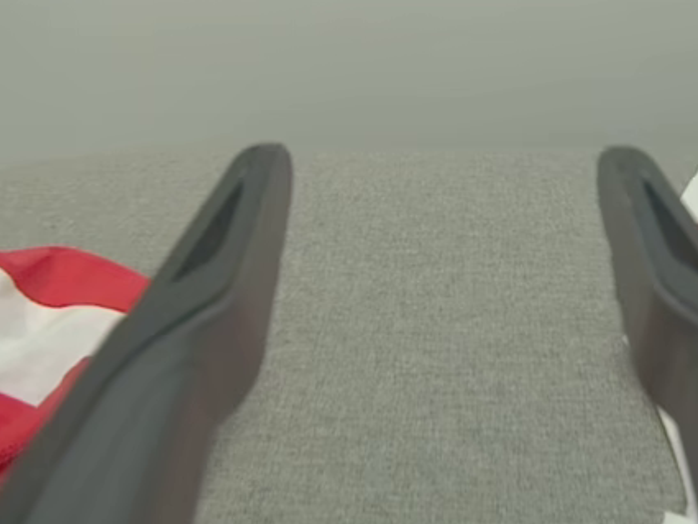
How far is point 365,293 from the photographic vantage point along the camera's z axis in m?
0.340

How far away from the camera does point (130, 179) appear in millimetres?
473

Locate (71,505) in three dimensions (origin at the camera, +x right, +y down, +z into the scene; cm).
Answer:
(-2.1, 1.8, 6.9)

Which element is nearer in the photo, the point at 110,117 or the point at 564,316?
the point at 564,316

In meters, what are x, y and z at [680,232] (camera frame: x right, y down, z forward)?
(0.036, -0.003, 0.084)

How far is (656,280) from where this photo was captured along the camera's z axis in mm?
79

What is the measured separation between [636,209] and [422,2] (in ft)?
2.079

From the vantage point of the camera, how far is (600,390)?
27.7cm

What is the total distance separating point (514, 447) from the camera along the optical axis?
26.4 cm

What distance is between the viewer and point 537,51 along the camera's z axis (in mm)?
686

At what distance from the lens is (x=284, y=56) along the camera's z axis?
0.741 m

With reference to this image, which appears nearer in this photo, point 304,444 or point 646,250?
point 646,250

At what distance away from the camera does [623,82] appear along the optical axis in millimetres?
686

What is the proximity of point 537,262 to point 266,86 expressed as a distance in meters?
0.480

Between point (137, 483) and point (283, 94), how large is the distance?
2.351 ft

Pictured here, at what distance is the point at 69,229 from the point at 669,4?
0.501 meters

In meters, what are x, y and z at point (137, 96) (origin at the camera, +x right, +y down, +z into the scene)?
(-0.202, -0.161, 0.799)

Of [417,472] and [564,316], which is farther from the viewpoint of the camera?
[564,316]

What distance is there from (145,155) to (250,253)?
1.426 ft

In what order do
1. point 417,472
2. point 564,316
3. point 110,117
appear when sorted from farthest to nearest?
point 110,117
point 564,316
point 417,472

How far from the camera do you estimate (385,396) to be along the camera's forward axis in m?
0.290

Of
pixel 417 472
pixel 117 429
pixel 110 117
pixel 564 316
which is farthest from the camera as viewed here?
pixel 110 117

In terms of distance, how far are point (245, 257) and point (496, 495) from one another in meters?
0.185
